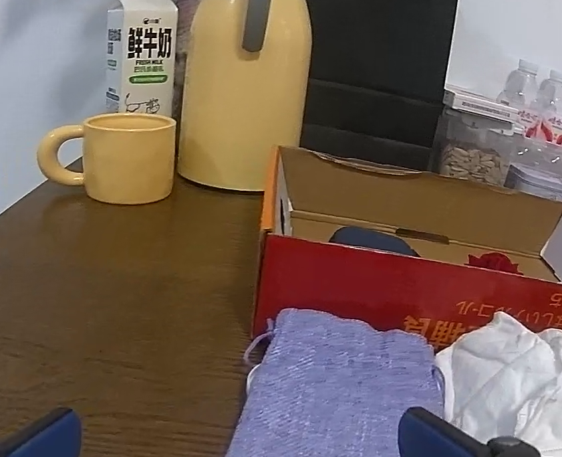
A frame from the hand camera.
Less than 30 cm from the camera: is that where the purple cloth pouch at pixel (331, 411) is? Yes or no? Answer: Yes.
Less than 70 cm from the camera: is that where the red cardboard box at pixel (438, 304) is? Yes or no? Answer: Yes.
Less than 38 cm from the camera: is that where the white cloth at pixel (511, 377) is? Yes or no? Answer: Yes.
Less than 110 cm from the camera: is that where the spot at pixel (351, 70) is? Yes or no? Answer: Yes.
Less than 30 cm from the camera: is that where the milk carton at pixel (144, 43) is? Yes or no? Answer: No.
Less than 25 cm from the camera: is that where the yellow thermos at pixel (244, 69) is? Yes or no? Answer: No.
